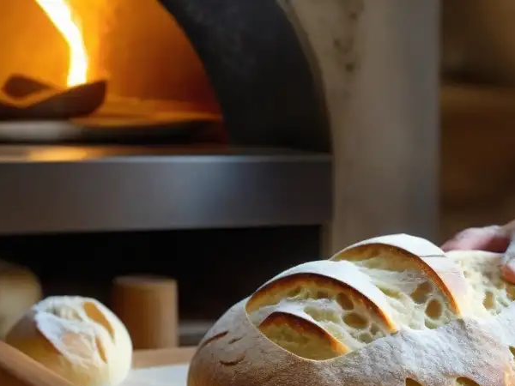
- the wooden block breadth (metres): 0.06
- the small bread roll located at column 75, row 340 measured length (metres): 0.10
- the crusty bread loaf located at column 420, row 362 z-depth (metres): 1.42
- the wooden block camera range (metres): 1.81
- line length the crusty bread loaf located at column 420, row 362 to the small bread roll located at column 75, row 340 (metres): 0.32
